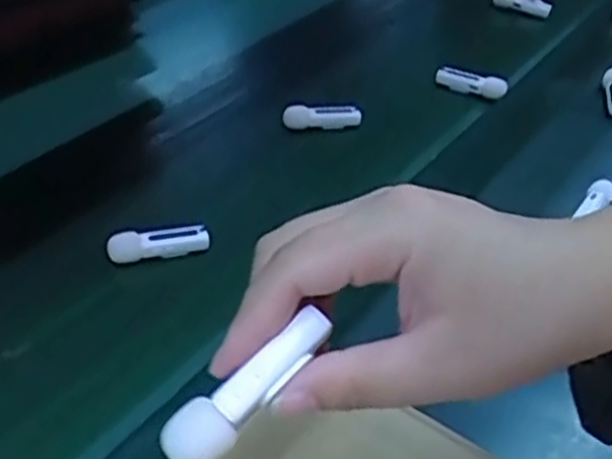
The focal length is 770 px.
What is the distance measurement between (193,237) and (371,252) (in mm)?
292

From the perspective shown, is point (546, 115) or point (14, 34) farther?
point (14, 34)

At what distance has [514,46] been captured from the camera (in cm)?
93.1

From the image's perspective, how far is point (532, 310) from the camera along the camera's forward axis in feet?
0.799

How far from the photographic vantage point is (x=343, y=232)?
0.237m

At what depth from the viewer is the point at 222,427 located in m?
0.239

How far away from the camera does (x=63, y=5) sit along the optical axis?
2.727 ft

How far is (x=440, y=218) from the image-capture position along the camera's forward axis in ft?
0.778

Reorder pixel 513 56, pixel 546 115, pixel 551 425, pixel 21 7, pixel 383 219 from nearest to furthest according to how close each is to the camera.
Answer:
pixel 383 219
pixel 551 425
pixel 546 115
pixel 21 7
pixel 513 56

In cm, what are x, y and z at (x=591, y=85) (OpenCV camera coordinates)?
(26.4, -13.3, 70.9)

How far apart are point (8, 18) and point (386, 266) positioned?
0.734m

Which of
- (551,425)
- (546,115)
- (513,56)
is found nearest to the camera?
(551,425)

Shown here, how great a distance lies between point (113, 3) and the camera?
822mm

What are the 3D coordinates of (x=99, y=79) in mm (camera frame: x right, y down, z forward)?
(-236, -171, 876)

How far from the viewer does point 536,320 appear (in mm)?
242

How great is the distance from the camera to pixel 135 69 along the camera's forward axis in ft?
2.839

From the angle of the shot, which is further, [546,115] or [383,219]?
[546,115]

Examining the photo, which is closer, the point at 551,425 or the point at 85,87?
the point at 551,425

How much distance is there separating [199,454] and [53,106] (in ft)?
2.419

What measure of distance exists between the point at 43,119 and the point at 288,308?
74.1 centimetres

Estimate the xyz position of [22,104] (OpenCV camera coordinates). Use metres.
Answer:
(-0.329, -0.146, 0.889)

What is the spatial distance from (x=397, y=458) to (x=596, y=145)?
43.8 cm

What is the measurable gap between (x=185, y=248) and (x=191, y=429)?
0.908 feet
